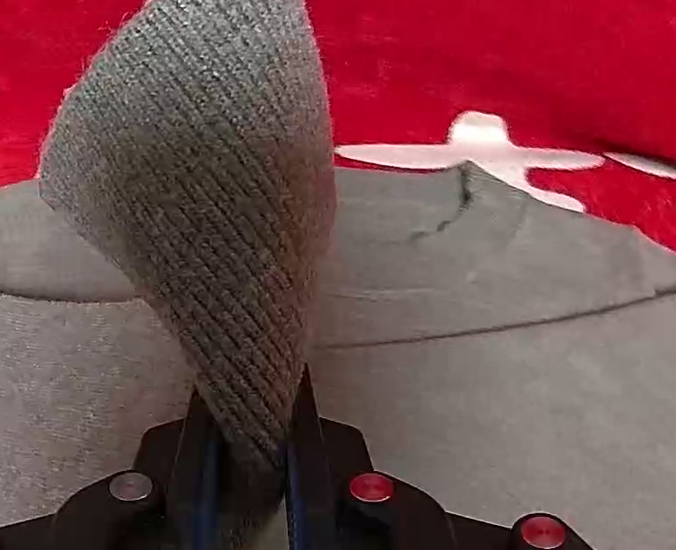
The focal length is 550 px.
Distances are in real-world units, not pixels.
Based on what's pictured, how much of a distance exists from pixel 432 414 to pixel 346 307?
0.06 metres

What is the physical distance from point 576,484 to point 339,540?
17.6 cm

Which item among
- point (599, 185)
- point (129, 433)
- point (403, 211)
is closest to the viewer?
point (129, 433)

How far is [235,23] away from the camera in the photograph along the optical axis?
78mm

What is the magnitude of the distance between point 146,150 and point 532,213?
0.25 m

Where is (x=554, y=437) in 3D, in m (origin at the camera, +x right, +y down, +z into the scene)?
(0.095, 0.070, 0.221)

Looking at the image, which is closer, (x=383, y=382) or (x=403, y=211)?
(x=383, y=382)

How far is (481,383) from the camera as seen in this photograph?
23.3cm

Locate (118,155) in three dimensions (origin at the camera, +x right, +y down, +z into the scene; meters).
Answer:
(-0.034, -0.019, 0.081)

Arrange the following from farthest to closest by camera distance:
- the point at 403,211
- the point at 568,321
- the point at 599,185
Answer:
the point at 599,185, the point at 403,211, the point at 568,321

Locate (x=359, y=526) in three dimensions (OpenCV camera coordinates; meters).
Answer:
(0.004, 0.038, 0.077)

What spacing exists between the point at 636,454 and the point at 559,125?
0.20m

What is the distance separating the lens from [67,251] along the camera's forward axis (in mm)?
248

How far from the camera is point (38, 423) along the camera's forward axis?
0.657ft

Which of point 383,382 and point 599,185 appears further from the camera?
point 599,185

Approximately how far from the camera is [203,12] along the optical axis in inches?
3.00

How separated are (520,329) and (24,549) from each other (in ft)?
0.74

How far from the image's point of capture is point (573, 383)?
0.23m

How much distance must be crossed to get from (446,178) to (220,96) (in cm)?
23.9

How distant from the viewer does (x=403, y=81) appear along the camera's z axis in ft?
0.97

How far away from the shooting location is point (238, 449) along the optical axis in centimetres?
9.7

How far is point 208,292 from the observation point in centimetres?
8.9

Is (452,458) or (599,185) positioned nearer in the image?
(452,458)
